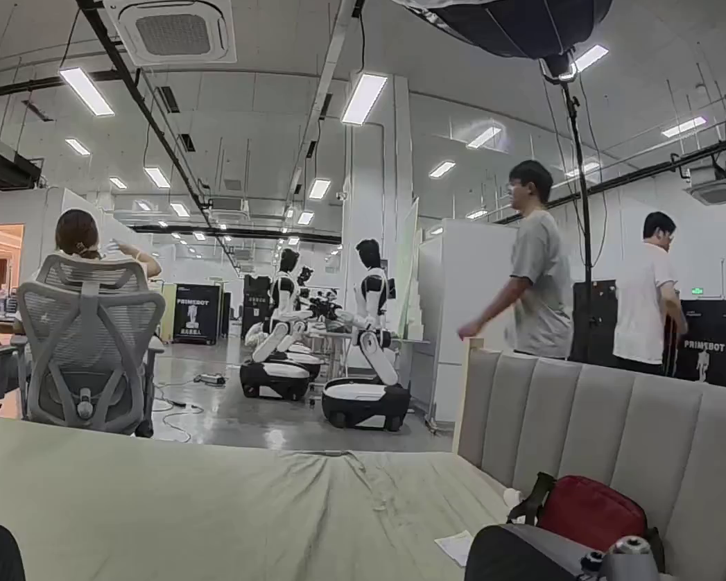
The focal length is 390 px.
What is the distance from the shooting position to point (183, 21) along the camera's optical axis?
8.414 ft

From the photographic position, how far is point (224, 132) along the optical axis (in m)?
7.172

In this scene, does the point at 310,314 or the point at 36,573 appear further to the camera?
the point at 310,314

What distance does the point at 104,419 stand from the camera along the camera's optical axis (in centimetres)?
115.5

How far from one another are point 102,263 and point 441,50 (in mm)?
6156

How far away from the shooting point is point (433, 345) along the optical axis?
136.89 inches

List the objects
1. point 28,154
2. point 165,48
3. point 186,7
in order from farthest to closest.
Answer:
point 28,154, point 165,48, point 186,7

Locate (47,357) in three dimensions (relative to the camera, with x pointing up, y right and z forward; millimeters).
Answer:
(-206, -1025, 990)

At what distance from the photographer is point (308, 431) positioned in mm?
2896

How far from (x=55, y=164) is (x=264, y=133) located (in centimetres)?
425.2

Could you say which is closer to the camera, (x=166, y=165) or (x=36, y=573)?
(x=36, y=573)

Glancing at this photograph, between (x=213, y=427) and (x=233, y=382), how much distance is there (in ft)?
5.748

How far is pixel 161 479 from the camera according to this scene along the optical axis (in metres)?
0.758

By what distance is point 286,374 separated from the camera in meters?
3.791

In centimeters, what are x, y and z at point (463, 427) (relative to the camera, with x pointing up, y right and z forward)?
(-42.9, 34.5, 123.3)

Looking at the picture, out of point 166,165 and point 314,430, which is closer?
point 314,430

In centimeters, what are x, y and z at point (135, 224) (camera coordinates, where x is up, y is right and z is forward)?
(146.2, -455.1, 707.7)

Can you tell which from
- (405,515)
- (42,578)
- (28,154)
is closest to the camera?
(42,578)

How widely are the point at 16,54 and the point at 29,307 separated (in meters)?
6.496

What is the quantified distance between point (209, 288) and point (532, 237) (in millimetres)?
6353

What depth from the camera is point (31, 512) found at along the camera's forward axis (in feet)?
1.520

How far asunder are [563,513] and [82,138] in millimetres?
8582

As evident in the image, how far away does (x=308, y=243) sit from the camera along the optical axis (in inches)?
312.48
